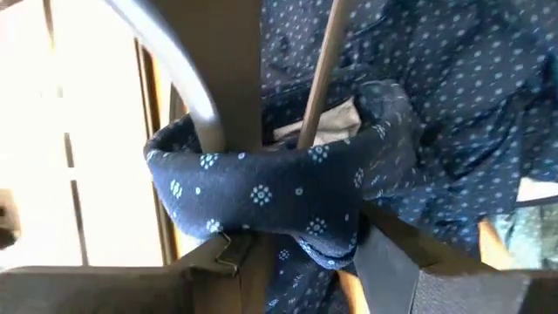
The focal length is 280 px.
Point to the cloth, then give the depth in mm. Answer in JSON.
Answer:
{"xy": [262, 196], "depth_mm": 72}

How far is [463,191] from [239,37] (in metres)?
0.295

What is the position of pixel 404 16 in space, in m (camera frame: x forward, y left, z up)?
(0.279, -0.124, 0.143)

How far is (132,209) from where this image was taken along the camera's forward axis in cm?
52.9

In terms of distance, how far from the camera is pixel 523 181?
27.5 centimetres

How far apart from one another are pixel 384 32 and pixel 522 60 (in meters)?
0.121

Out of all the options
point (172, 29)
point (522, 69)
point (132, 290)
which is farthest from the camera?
point (522, 69)

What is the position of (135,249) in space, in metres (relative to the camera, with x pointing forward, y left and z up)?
(0.534, 0.277, -0.170)

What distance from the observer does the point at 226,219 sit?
75 millimetres

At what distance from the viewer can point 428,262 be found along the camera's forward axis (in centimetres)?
5.9

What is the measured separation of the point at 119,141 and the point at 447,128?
1.749ft

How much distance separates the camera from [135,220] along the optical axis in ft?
1.733

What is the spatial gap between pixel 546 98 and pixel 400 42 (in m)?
0.136

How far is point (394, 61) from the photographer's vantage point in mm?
288

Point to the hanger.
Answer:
[318,83]

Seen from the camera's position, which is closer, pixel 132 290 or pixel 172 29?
pixel 132 290

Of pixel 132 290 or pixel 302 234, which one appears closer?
pixel 132 290

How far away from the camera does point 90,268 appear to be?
0.036 m

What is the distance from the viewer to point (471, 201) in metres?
0.281
